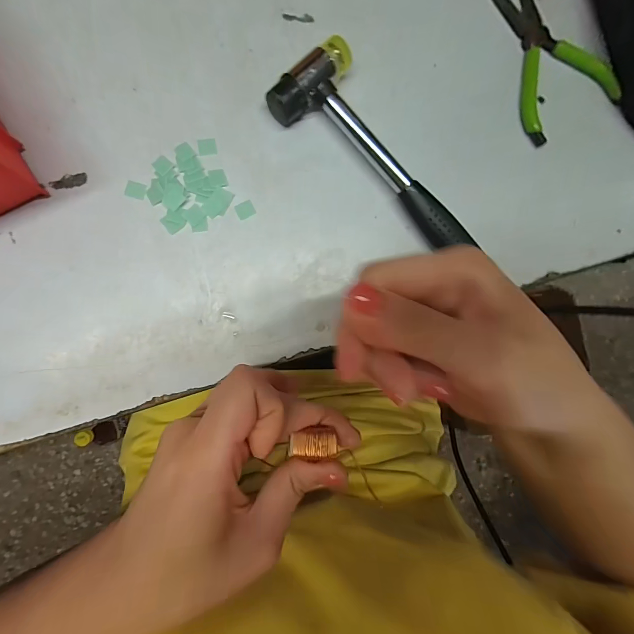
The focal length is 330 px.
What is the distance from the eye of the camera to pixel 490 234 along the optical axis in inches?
12.46

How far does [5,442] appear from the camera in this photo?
0.623 ft

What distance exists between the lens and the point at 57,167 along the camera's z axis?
7.63 inches

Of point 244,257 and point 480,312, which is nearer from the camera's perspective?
point 480,312

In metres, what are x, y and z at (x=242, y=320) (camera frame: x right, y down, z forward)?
(-0.050, 0.002, 0.214)

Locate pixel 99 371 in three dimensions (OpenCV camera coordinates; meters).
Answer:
(-0.136, 0.034, 0.199)

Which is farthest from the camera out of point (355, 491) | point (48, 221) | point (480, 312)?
point (355, 491)

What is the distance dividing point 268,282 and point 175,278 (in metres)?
0.060

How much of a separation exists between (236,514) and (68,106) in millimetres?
254

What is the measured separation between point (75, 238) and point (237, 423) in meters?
0.164

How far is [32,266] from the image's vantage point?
0.629ft

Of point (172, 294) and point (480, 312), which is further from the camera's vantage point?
point (172, 294)

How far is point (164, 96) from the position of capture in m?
0.206

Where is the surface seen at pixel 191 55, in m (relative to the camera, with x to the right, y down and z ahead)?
(-0.084, -0.174, 0.207)

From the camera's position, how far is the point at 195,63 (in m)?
0.208

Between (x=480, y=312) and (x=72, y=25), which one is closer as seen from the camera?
(x=480, y=312)

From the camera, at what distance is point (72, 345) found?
7.81 inches

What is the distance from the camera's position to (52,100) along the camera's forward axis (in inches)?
7.52

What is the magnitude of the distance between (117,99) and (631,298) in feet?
4.701

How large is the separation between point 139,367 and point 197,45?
21.6 cm

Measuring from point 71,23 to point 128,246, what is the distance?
149mm

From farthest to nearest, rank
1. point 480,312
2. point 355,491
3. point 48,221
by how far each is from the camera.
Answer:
point 355,491 > point 48,221 > point 480,312

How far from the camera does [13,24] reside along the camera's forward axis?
187 millimetres
